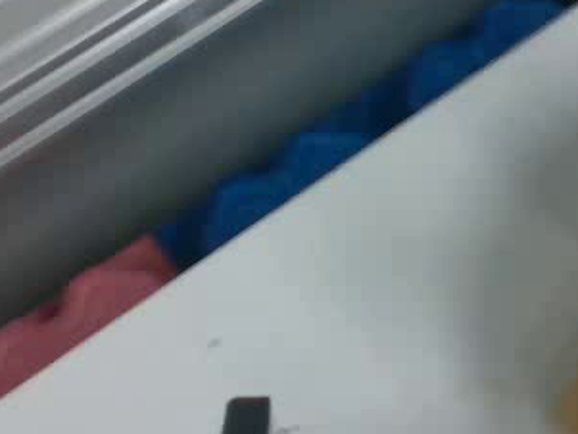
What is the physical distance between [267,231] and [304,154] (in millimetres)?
109

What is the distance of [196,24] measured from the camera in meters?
0.485

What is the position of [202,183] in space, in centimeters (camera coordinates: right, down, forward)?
(-4.1, -1.6, 55.1)

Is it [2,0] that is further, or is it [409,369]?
[2,0]

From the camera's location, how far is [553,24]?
1.483ft

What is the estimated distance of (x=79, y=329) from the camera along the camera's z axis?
0.476 m

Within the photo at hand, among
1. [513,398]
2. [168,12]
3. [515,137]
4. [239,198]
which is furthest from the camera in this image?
[239,198]

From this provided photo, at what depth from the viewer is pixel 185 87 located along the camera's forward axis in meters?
0.511

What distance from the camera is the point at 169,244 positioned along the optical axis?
517mm

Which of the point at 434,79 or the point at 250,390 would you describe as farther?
the point at 434,79

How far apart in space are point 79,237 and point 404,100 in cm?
16.1

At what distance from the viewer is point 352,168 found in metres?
0.433

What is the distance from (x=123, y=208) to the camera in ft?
1.753

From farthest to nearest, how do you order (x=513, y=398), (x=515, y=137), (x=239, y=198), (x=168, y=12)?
1. (x=239, y=198)
2. (x=168, y=12)
3. (x=515, y=137)
4. (x=513, y=398)

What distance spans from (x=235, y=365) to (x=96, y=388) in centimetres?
4.8

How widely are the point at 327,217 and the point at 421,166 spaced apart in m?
0.041

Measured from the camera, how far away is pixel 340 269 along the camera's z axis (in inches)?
16.34

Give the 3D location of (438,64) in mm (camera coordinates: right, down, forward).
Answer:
(70, -71, 539)

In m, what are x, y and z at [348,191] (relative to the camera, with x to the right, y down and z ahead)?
(0.022, -0.010, 0.428)

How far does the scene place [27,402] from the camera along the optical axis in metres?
0.404

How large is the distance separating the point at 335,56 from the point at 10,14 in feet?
0.508

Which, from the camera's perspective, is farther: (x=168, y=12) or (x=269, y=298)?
(x=168, y=12)

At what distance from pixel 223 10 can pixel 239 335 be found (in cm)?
15.1
